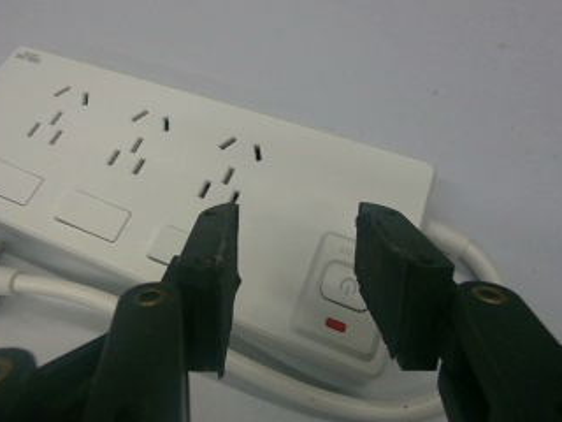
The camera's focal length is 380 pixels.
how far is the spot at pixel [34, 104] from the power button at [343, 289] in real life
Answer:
~16.1 cm
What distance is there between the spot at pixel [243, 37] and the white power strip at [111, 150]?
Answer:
Just about 10.7 cm.
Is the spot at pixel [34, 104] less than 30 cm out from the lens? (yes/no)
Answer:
Yes
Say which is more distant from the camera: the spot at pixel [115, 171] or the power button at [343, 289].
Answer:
The spot at pixel [115, 171] is the more distant one.
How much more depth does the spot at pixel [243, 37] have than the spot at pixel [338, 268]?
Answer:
Roughly 8.5 cm.
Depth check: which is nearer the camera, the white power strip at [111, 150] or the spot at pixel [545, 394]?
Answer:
The spot at pixel [545, 394].
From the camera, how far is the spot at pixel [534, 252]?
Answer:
That's 16.3 cm.
